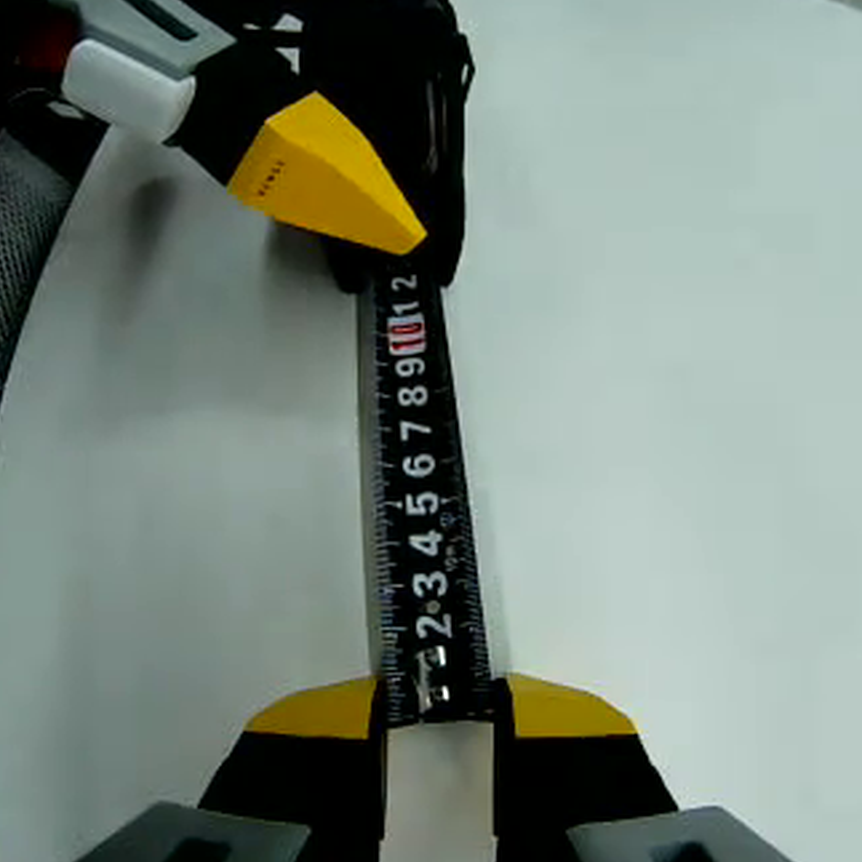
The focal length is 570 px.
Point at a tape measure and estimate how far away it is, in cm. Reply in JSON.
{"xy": [431, 639], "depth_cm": 11.1}
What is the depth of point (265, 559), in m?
0.144
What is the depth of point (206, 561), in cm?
14.3
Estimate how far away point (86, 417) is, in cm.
16.5
